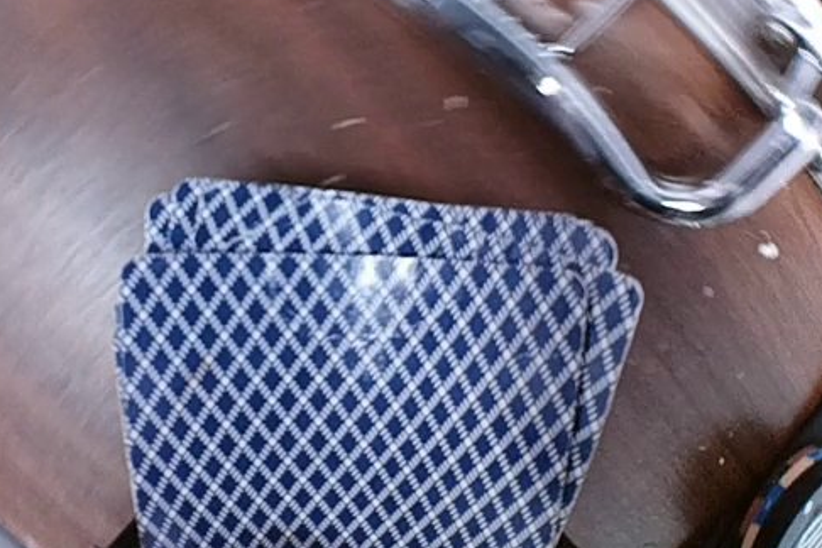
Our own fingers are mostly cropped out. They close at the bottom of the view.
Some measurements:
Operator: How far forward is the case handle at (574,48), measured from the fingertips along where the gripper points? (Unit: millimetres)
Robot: Approx. 37 millimetres.
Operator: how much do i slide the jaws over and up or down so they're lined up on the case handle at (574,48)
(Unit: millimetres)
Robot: 43 millimetres to the right, 76 millimetres up.
